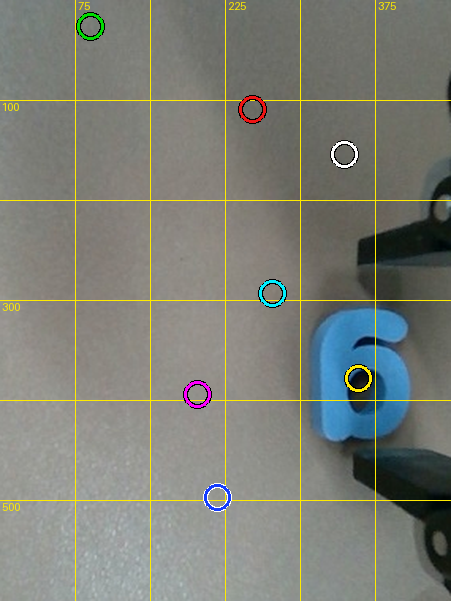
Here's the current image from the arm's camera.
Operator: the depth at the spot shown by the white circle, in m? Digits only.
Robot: 0.164
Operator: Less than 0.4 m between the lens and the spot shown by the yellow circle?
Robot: Yes
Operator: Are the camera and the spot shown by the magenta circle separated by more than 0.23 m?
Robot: No
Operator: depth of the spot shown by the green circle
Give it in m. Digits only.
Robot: 0.150
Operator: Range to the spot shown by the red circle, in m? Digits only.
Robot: 0.158
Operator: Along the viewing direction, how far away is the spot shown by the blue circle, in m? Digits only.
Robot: 0.155
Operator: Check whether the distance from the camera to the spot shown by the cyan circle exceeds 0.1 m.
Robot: Yes
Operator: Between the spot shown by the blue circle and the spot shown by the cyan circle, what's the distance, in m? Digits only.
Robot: 0.054
